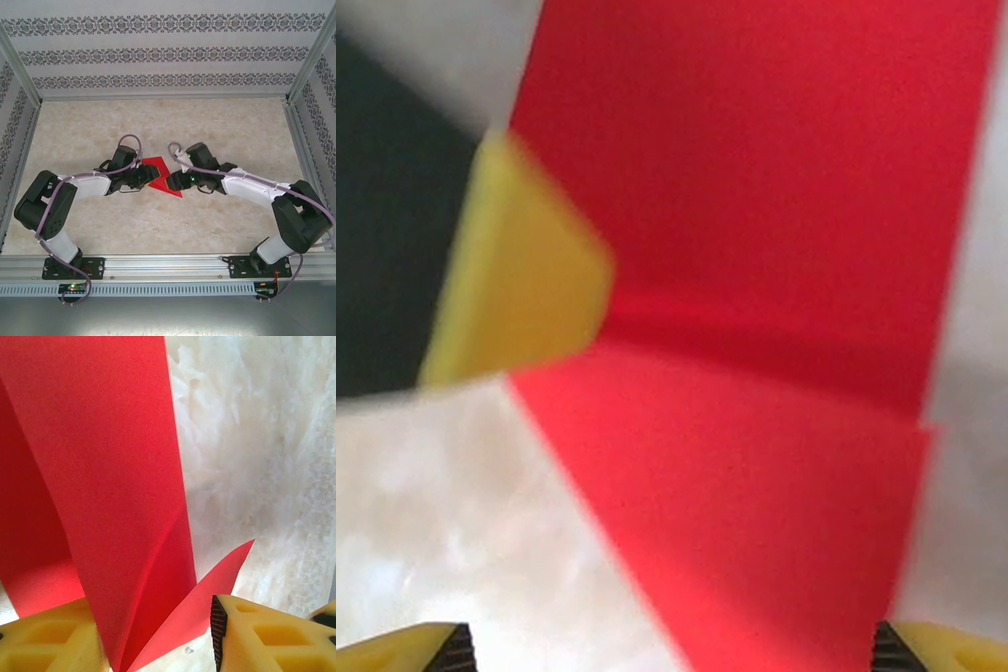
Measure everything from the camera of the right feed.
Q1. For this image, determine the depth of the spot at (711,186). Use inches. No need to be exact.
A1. Around 7 inches.

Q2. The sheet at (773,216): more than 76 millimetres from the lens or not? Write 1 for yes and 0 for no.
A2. 1

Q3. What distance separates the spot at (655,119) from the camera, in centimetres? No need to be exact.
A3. Roughly 19 centimetres from the viewpoint.

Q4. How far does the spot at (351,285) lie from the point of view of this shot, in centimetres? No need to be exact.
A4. The depth is 10 centimetres.

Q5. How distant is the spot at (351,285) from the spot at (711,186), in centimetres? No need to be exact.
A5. Around 10 centimetres, point to point.

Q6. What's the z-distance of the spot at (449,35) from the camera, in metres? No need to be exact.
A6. Maybe 0.24 metres.

